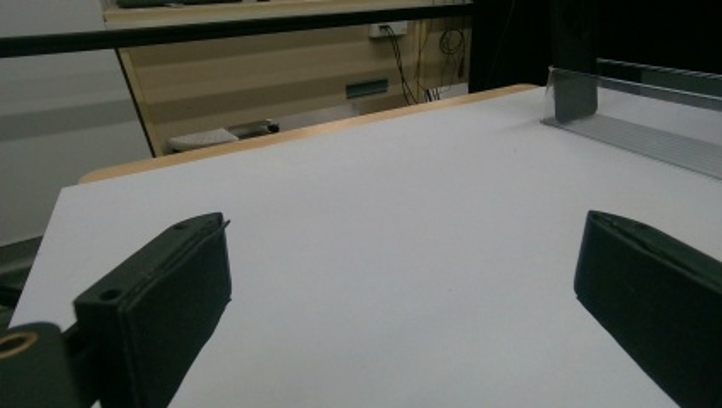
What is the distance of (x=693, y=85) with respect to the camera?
412 mm

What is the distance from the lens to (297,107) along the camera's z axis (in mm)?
1561

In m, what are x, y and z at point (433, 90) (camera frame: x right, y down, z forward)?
(0.354, -0.564, 1.832)

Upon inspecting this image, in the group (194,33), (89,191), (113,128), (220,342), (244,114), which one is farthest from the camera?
(244,114)

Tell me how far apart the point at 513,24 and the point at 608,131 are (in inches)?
48.11

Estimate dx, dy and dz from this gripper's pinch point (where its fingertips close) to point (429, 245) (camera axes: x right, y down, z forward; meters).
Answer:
(0.042, 0.024, 0.168)

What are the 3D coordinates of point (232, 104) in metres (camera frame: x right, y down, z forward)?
(-0.503, -0.389, 1.433)

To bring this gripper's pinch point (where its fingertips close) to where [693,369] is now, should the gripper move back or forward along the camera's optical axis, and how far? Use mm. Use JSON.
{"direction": "back", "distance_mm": 46}

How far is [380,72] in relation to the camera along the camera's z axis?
165.7 centimetres

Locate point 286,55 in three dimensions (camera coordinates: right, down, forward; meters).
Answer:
(-0.293, -0.584, 1.439)

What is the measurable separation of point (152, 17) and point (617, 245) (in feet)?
4.731

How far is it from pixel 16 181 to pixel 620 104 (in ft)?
5.274

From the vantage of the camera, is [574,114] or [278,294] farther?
[574,114]

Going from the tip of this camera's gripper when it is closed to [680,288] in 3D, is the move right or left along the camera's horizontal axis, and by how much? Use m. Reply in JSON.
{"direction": "right", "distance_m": 0.049}

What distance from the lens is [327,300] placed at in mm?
237

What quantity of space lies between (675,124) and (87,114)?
4.868ft

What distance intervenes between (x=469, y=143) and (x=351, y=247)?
246 mm

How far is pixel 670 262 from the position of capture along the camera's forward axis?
7.0cm

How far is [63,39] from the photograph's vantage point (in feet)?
2.835

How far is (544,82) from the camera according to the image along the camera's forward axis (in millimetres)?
1538

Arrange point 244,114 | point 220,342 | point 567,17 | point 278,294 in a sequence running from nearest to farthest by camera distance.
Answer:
1. point 220,342
2. point 278,294
3. point 567,17
4. point 244,114

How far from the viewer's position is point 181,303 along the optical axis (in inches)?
2.79

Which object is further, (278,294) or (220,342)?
(278,294)

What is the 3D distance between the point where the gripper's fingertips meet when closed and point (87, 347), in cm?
7.8

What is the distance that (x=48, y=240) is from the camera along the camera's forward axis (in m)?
0.303

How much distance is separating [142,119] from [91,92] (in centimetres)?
16.2

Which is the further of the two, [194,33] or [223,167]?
[194,33]
